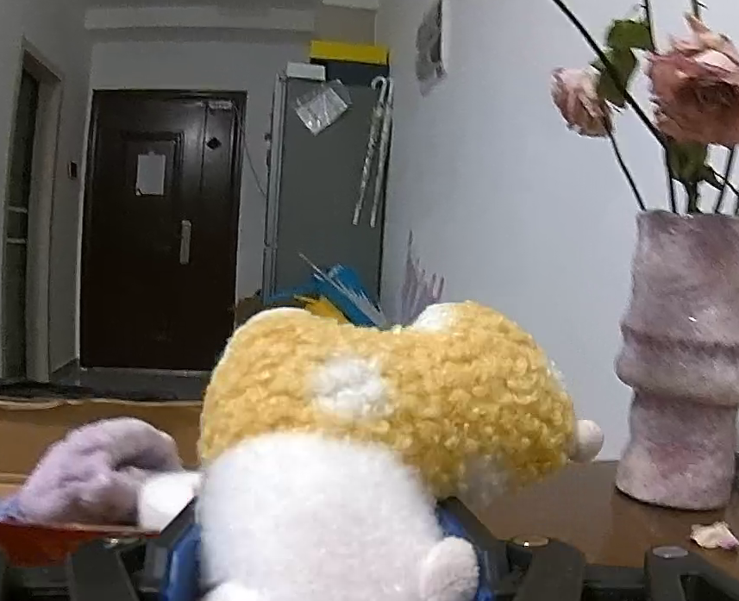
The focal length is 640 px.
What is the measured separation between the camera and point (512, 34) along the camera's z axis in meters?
1.503

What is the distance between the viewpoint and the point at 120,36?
433.5 cm

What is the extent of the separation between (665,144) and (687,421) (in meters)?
0.220

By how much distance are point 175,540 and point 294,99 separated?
3055 mm

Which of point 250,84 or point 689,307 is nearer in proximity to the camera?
point 689,307

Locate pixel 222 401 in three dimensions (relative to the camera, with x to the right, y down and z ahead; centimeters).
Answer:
(-3.2, 2.2, 13.7)

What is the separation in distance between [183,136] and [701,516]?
15.336ft

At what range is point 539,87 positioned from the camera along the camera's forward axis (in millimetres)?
1359

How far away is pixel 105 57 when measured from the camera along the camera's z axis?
4.384m

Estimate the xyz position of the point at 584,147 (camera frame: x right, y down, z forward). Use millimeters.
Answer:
(411, -298, 1161)

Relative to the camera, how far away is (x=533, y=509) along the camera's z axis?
472 mm

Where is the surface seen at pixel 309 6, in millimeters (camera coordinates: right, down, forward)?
(-398, -2105, 4232)

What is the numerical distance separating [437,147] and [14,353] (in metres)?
2.786

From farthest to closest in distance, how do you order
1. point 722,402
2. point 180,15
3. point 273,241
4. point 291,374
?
point 180,15, point 273,241, point 722,402, point 291,374

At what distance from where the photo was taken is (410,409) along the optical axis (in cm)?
13.3

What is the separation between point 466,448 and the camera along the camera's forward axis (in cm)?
13.7

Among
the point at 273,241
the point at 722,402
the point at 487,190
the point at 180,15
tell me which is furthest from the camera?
the point at 180,15

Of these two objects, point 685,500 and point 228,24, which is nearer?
point 685,500

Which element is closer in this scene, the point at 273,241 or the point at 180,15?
the point at 273,241

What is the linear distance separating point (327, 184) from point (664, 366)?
2659 mm

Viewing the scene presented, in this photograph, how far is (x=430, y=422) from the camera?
0.438 ft

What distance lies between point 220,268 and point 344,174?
198.3 centimetres

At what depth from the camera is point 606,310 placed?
1.064 meters
